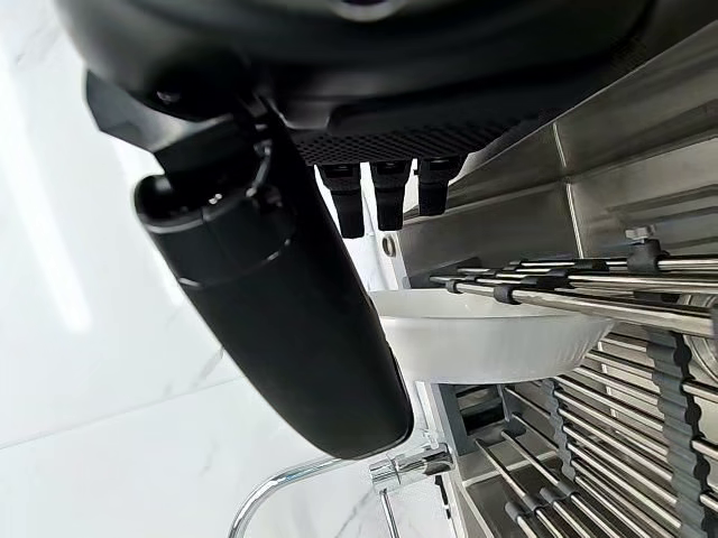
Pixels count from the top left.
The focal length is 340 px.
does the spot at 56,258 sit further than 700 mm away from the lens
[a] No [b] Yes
[a] No

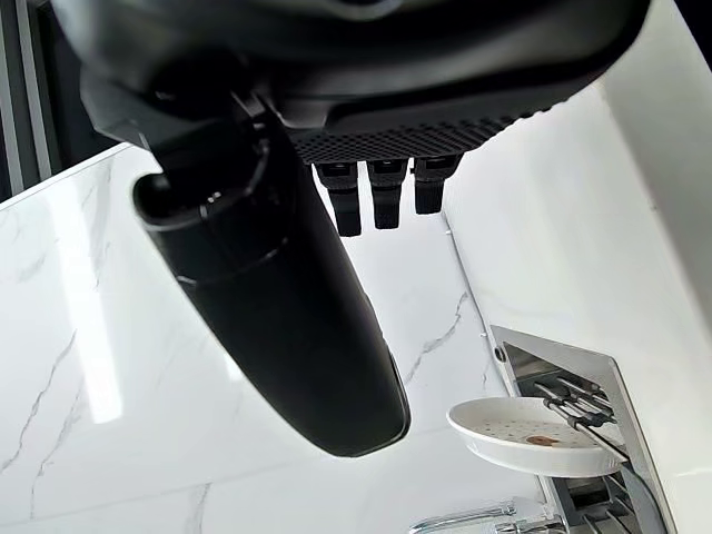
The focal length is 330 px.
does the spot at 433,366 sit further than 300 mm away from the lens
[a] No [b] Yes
[b] Yes

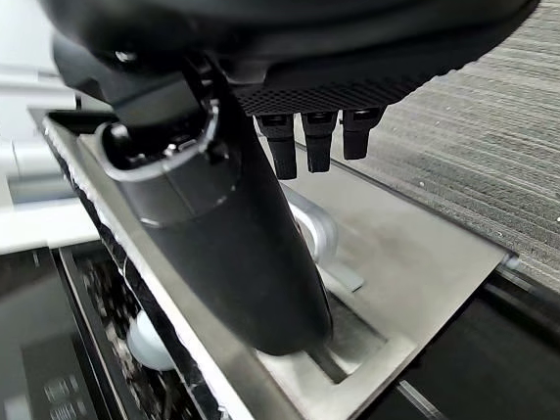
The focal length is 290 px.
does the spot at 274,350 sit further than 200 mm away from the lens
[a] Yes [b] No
[b] No

